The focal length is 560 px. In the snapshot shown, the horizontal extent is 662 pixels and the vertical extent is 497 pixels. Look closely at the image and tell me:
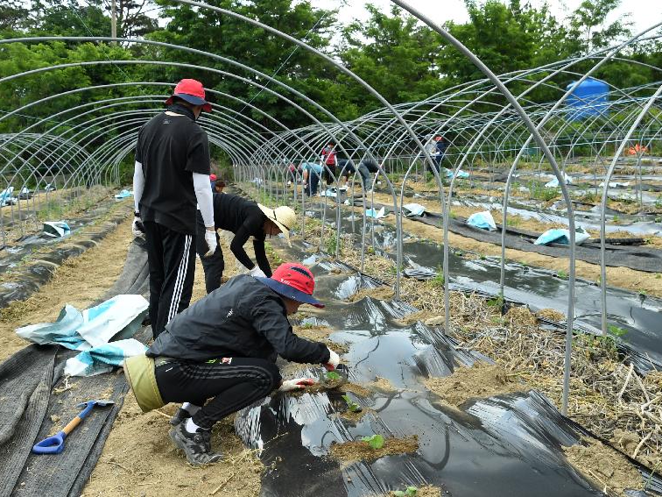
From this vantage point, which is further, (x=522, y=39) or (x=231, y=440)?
(x=522, y=39)

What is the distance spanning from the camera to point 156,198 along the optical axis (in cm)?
409

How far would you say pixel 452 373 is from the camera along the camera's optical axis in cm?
394

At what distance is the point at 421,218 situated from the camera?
42.8ft

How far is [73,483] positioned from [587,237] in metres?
8.25

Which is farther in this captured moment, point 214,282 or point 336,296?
point 336,296

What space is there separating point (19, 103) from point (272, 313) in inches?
1115

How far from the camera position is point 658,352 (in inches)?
172

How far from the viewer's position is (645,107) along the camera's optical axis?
4563mm

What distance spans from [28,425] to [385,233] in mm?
8058

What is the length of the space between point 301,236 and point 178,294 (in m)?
6.87

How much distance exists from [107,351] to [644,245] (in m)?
7.90

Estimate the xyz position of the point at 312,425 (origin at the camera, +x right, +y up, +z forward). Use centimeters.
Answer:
(-11, -98, 310)

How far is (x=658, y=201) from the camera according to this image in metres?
12.6

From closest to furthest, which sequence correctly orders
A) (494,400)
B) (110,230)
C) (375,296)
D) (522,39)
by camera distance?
(494,400)
(375,296)
(110,230)
(522,39)

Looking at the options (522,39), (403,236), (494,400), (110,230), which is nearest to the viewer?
(494,400)

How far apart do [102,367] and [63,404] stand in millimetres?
542

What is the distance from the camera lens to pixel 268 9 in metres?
23.0

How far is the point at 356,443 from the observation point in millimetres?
2876

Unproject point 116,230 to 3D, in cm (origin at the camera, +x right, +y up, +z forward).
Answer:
(-529, 43, 1367)

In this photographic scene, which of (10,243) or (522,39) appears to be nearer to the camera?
(10,243)

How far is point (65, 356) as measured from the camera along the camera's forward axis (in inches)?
180

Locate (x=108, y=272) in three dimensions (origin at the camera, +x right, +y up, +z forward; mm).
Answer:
(-3564, -378, 8876)
